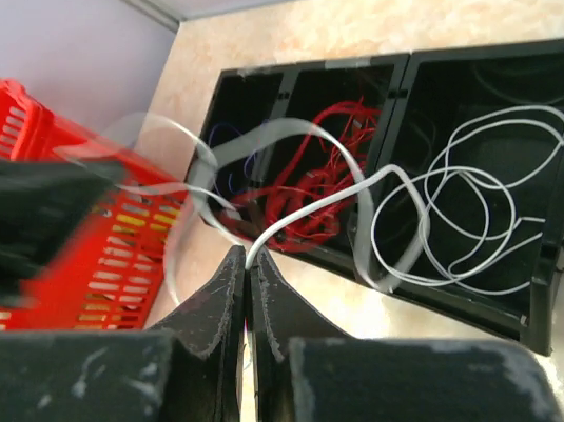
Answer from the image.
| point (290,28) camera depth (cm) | 53.7 |
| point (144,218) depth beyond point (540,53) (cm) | 27.4 |
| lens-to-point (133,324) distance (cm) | 57.2 |
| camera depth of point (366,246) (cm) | 30.3 |
